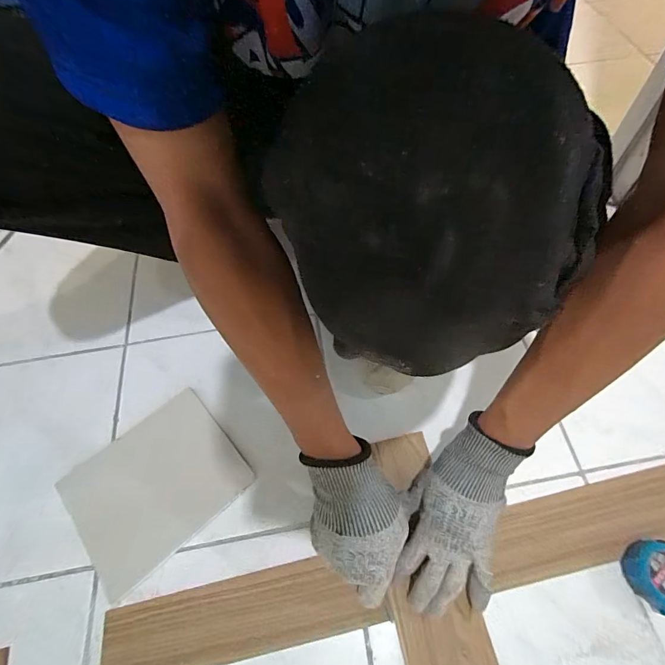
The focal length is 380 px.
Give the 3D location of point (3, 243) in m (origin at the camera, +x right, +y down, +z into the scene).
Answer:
(-0.599, -0.160, 0.739)

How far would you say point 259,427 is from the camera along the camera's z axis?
0.54 meters

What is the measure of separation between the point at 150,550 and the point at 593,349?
51.4 cm

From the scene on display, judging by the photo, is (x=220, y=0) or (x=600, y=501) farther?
(x=600, y=501)

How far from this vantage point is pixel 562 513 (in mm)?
460

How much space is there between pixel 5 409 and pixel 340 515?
530 mm

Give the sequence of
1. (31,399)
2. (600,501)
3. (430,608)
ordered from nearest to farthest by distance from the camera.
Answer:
(430,608) < (600,501) < (31,399)

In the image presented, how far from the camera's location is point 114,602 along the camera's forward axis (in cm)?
44.6

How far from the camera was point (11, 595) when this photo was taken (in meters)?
0.46

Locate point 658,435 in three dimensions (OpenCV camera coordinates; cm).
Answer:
(42.7, 13.6, 47.9)

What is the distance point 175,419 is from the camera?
54.3cm

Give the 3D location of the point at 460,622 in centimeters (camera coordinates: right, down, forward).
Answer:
(13.8, 31.2, 40.3)

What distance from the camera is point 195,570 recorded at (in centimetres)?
45.2

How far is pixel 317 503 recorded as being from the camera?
391 mm

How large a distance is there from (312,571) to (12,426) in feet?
1.53

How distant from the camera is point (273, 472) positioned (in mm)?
502

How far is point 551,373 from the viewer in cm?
30.6

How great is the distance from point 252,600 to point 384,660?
153 millimetres

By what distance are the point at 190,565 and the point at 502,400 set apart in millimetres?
398

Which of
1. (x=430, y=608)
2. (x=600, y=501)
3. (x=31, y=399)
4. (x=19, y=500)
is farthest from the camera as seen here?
(x=31, y=399)

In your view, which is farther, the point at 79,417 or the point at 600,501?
the point at 79,417

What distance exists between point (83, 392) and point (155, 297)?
0.18m
